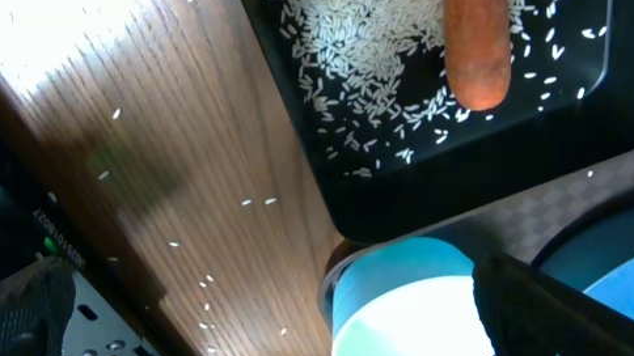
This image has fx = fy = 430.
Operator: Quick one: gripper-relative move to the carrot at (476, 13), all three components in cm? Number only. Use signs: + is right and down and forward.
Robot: (9, -4, 11)
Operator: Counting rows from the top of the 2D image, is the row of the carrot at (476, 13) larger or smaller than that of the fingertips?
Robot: Smaller
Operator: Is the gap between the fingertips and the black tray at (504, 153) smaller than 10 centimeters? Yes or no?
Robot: No
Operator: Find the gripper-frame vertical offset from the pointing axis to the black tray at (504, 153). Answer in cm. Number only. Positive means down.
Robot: 5
